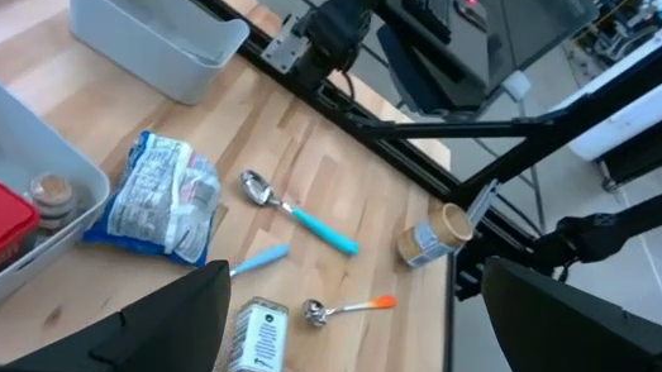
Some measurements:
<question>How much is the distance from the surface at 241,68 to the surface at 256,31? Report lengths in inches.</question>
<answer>roughly 3.7in</answer>
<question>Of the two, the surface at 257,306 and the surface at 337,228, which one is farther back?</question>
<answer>the surface at 337,228</answer>
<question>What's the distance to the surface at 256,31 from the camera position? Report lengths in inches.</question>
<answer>roughly 28.1in</answer>
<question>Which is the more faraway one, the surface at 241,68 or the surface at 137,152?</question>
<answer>the surface at 241,68</answer>
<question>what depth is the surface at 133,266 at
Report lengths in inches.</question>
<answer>roughly 15.7in</answer>
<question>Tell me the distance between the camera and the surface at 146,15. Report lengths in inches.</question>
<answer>roughly 23.5in</answer>
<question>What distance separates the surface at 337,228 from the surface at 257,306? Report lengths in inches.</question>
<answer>roughly 8.3in</answer>
